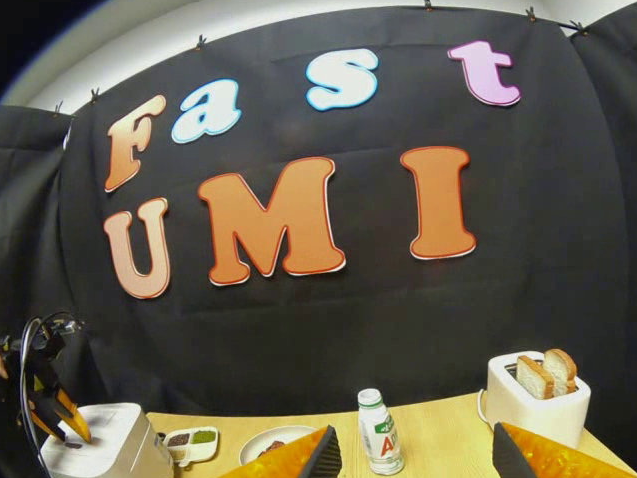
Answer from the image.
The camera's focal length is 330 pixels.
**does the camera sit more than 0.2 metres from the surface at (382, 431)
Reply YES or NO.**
YES.

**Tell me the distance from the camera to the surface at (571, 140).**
0.641 metres.

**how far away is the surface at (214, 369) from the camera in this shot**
0.813 metres.

